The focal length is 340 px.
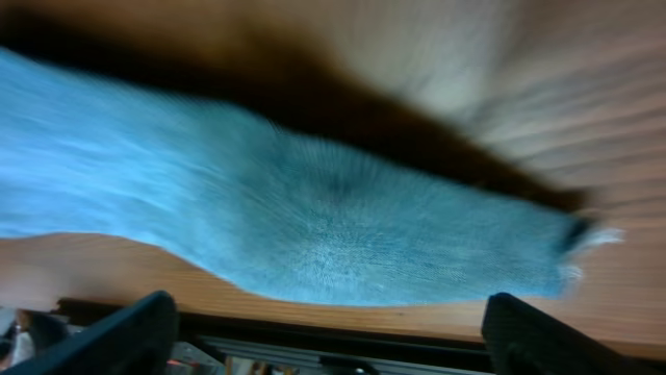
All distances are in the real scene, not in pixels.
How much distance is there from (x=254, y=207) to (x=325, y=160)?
4.7 cm

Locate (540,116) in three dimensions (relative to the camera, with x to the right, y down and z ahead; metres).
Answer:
(0.065, -0.021, 0.103)

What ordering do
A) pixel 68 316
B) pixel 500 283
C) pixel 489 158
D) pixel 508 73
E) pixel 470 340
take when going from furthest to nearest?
pixel 68 316 → pixel 470 340 → pixel 500 283 → pixel 489 158 → pixel 508 73

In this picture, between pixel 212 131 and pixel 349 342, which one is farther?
pixel 349 342

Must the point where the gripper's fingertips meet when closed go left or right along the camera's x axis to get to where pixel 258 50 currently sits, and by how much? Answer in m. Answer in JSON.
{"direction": "left", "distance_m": 0.023}

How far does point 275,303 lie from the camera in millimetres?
267

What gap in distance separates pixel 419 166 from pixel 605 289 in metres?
0.115

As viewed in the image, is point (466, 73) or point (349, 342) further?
point (349, 342)

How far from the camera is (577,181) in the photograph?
0.117 metres

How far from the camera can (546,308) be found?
18.1 centimetres

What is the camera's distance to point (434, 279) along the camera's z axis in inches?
6.54

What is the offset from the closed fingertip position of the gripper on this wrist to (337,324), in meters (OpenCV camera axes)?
(0.006, 0.075, 0.173)

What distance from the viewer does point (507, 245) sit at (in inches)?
5.57

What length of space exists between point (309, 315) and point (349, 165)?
0.586 ft

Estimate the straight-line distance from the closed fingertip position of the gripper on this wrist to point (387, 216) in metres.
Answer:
0.059

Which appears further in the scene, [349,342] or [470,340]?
[349,342]

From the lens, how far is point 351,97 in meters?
0.113

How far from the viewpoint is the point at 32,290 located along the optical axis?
433 millimetres

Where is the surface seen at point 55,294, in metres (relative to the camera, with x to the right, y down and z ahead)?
(-0.344, 0.136, 0.419)

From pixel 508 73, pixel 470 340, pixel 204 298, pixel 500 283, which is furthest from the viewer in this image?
pixel 204 298

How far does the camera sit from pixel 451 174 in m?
0.128

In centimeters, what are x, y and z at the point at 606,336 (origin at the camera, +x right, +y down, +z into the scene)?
(15.7, 8.6, 18.9)

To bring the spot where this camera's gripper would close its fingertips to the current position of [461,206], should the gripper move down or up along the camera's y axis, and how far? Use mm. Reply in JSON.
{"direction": "up", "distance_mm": 27}

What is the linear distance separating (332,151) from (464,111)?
48mm

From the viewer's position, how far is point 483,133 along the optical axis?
11.2 centimetres

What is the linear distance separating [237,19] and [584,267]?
173 millimetres

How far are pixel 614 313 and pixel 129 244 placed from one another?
0.997 ft
